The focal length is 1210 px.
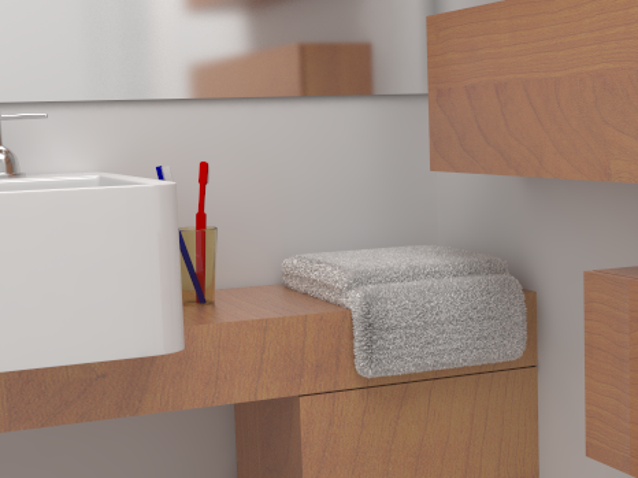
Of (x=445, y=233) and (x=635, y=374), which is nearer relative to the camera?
(x=635, y=374)

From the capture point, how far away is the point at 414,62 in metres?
2.25

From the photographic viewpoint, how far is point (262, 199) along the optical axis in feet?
7.13

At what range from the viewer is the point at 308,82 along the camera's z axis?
218 cm

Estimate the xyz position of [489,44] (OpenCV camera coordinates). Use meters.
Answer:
(0.24, -0.28, 1.74)

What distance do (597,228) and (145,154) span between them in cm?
78

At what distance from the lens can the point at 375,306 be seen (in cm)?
184

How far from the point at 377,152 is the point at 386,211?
0.11 m

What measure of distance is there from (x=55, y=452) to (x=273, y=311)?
49 centimetres

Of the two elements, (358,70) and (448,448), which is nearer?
(448,448)

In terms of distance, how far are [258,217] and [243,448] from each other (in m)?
0.41

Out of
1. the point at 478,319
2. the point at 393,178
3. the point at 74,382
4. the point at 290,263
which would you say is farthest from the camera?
the point at 393,178

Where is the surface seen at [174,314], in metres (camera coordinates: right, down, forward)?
(-0.19, 0.10, 1.58)

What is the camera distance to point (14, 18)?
6.54ft

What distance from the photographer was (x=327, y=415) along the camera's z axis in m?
1.86

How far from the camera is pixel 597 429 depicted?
154cm

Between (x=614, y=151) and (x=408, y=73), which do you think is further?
(x=408, y=73)

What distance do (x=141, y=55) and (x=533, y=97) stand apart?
0.74 m

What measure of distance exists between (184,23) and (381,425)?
760mm

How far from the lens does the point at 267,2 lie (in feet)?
7.02

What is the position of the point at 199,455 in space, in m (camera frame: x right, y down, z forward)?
(-0.21, 0.38, 2.17)

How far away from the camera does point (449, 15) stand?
1846mm

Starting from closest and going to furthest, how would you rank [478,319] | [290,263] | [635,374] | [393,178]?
[635,374] → [478,319] → [290,263] → [393,178]
